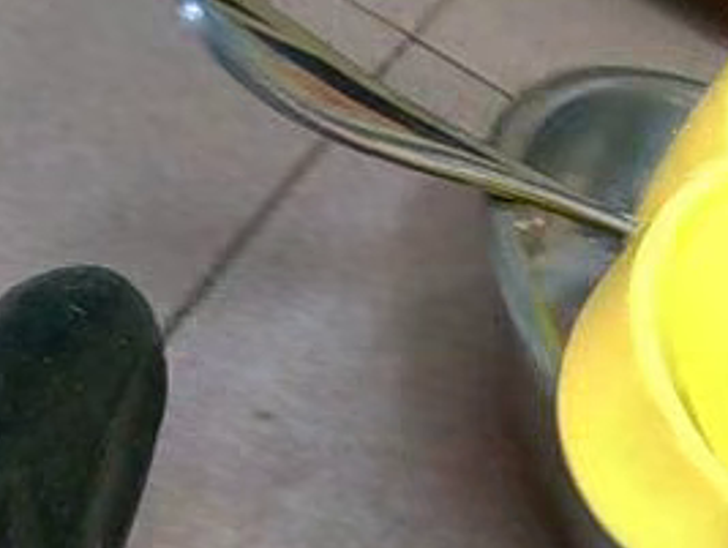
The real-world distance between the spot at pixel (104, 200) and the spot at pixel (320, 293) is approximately 4 centimeters.
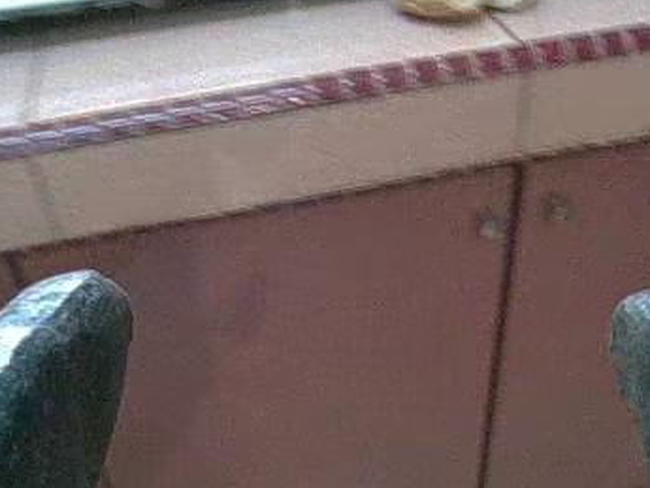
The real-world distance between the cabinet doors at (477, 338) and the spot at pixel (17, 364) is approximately 62 centimeters.
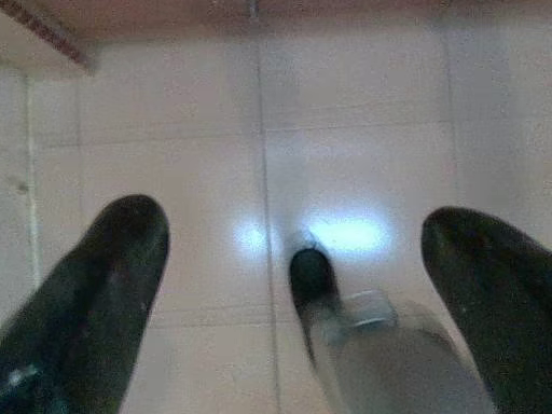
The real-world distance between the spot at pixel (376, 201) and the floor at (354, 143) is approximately 9 centimeters.
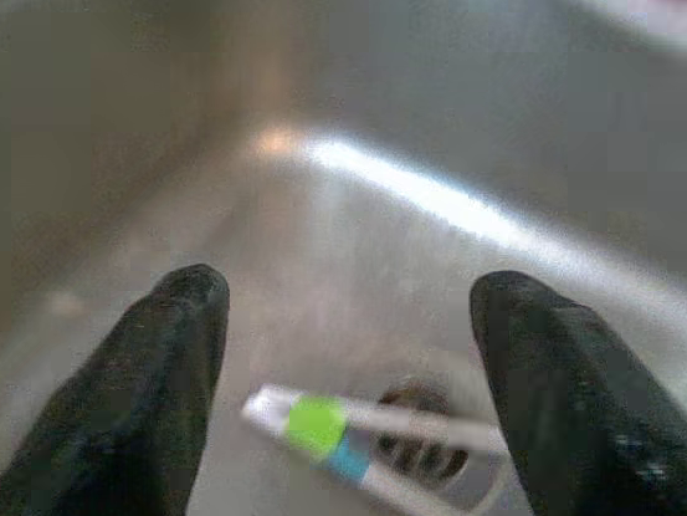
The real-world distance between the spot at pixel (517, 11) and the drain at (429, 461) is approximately 21 centimeters.
